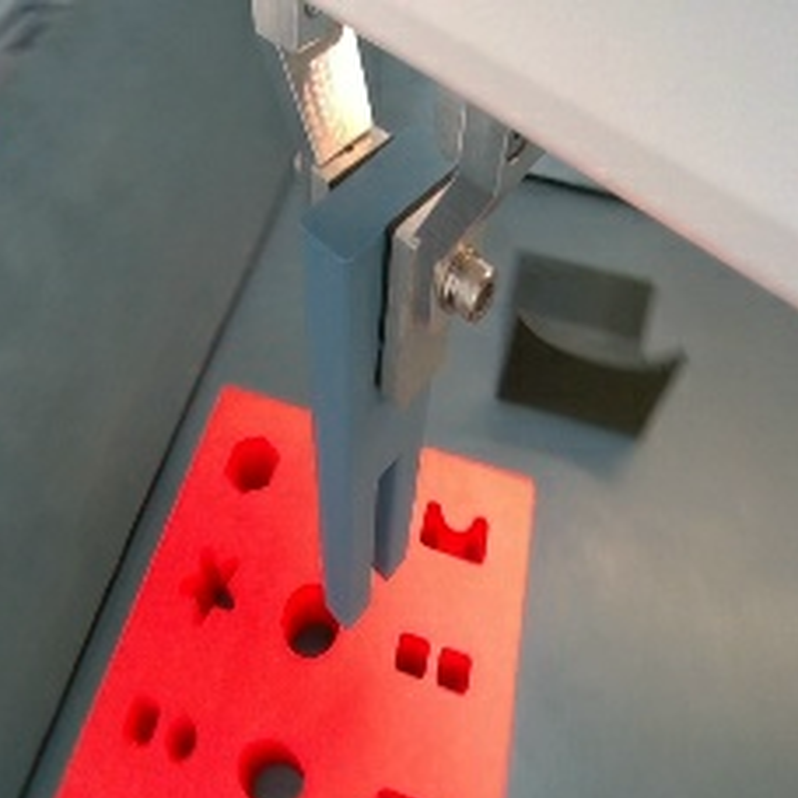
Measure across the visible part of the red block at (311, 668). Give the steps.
Actual span: about 22.6 cm
Edge pixels: (136, 614), (510, 730)
Span in the image = sqrt((510 - 136)^2 + (730 - 614)^2) = 392 px
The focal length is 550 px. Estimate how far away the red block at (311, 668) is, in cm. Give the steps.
Distance from the camera = focal length * actual span / span in the image = 550 * 22.6 / 392 = 31.7 cm
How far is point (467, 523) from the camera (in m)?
0.357
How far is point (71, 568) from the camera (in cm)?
37.2
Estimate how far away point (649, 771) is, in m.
0.337
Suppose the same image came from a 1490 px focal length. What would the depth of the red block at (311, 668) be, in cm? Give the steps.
Distance from the camera = focal length * actual span / span in the image = 1490 * 22.6 / 392 = 85.9 cm
